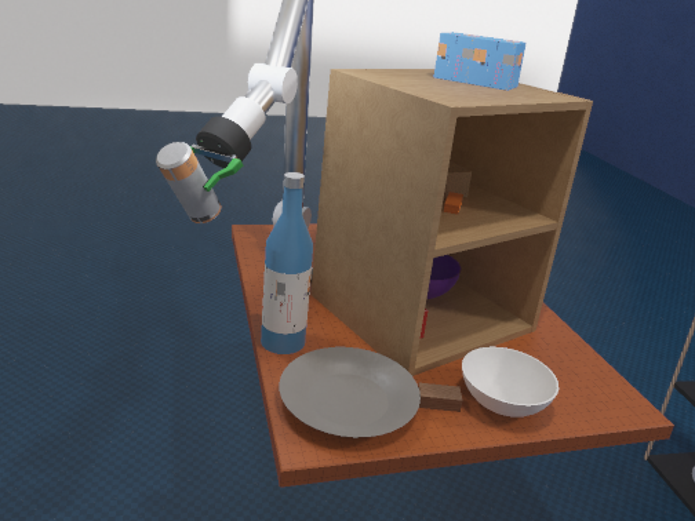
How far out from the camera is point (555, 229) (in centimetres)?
106.7

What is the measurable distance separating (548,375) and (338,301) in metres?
0.385

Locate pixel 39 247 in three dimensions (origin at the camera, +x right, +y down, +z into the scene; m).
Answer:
(-1.325, -0.058, 2.606)

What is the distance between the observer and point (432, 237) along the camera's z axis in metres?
0.888

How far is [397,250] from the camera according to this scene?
95.4 centimetres

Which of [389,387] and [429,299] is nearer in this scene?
[389,387]

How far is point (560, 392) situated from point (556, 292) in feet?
5.897

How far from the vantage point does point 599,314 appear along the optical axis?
2554mm

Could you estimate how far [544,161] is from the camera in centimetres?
106.3

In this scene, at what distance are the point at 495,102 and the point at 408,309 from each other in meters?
0.341

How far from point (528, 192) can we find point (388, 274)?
1.073ft

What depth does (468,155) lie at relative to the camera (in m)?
1.209

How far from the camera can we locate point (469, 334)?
110.8cm

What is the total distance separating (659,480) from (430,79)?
4.468 ft

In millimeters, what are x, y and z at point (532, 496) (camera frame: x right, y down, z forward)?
(484, 615, 1620)

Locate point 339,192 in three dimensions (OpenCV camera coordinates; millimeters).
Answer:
(-13, -121, 1060)

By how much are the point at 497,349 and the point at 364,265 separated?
0.259 meters

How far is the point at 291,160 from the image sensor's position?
1225 millimetres

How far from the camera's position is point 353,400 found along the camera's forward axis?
0.924m
